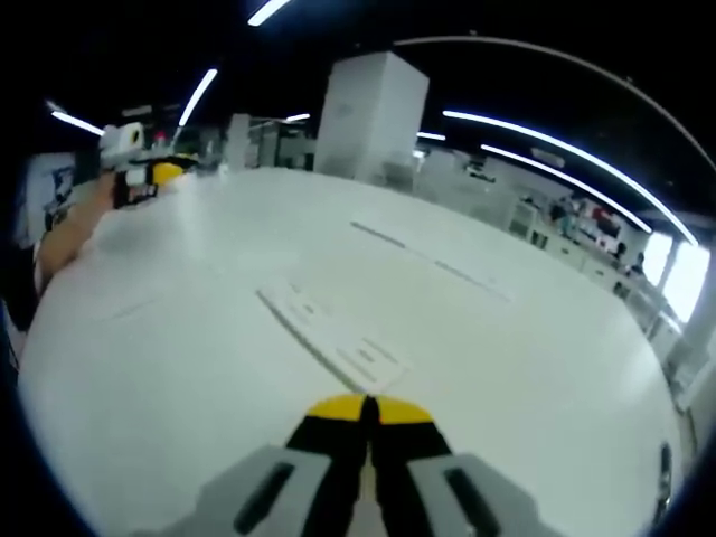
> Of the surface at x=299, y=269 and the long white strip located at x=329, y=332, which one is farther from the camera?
The surface at x=299, y=269
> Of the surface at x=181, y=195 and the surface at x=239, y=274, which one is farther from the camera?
The surface at x=181, y=195
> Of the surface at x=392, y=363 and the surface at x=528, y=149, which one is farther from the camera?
The surface at x=528, y=149
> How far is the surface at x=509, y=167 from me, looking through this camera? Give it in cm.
375.3cm
